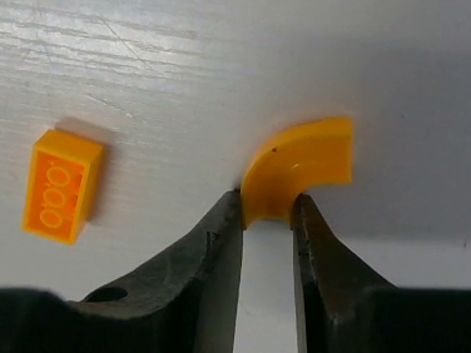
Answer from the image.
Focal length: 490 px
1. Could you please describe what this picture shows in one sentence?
Two dark gripper fingers are at a curved orange piece on a scratched grey surface, with a small orange toy brick lying to the left.
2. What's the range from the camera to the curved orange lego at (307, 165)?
135 mm.
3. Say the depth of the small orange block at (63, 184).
137 mm.
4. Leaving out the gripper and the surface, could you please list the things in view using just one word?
Bricks
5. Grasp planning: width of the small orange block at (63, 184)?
19 mm.
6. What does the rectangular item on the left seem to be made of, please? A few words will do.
Hard, shiny plastic
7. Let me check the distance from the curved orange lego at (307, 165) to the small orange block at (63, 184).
68 mm.
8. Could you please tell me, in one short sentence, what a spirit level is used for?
It is used to check whether a surface is level or upright.
